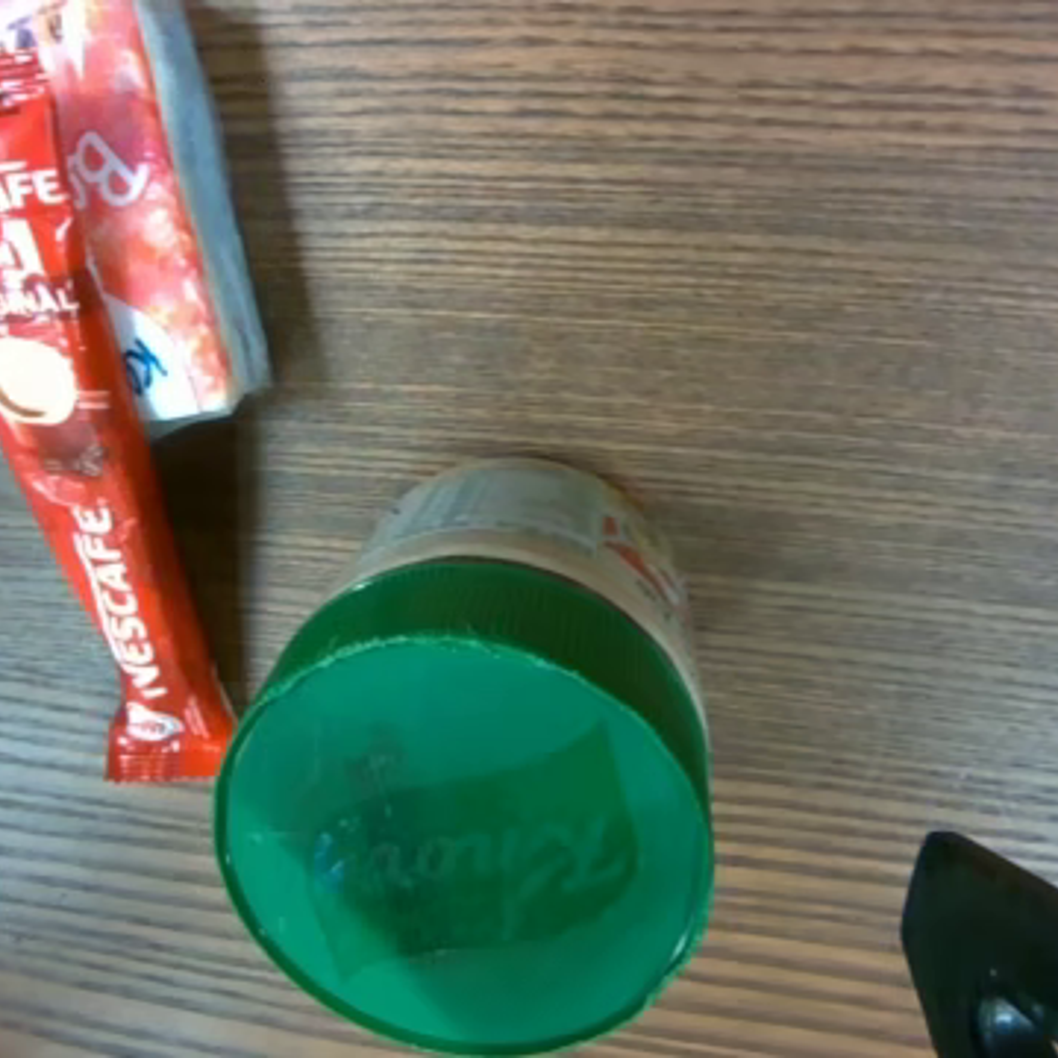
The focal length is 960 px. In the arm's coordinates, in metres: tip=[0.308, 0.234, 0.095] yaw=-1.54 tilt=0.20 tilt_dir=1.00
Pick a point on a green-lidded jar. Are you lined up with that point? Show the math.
Green-lidded jar: pixel (465, 841)
Spot straight below the gripper: (476, 757)
Error right in the image ≈ -0.001 m
Error up in the image ≈ -0.012 m
Image right, in the arm's axes = (cos(yaw), sin(yaw)) = (cos(-1.54), sin(-1.54)) = (0.031, -1.000)
Image up, in the arm's axes = (-sin(yaw), cos(yaw)) = (1.000, 0.031)
Move = error right × image right + error up × image up = -0.001 × (0.031, -1.000) + (-0.012) × (1.000, 0.031) = (-0.012, 0.001) m
Goal = tip + move = (0.308, 0.234) + (-0.012, 0.001) = (0.296, 0.235) m
Length of the move = √((-0.012)² + 0.001²) = 0.012 m
Lined up (within 0.02 m)? 0.012 < 0.02, so yes
